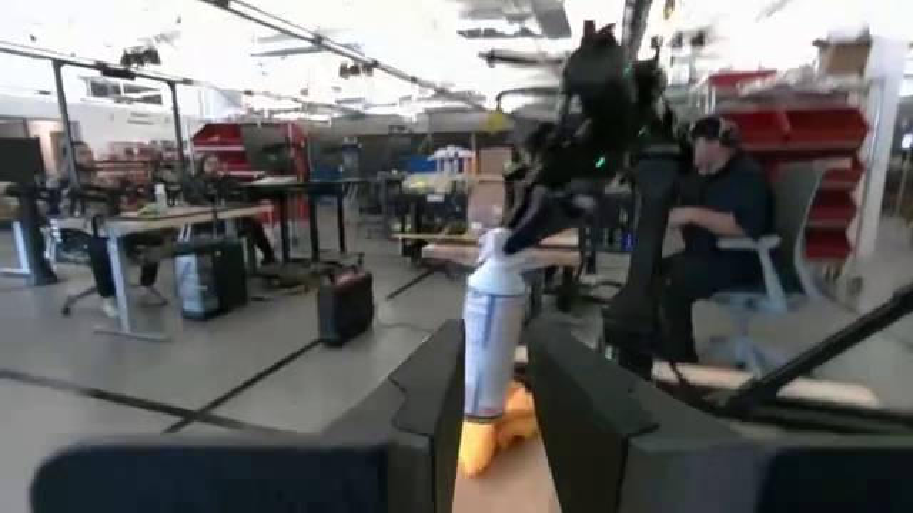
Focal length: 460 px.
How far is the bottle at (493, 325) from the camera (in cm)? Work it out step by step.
True size ≈ 21.0 cm
Edges: (492, 420), (496, 229)
Size in the image = √((496 - 492)² + (420 - 229)²) = 191 px
Depth = focal length × true size / size in the image = 460 × 21.0 / 191 = 50.6 cm
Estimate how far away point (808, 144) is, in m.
3.300
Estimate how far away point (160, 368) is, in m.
2.646
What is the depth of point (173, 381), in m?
2.504
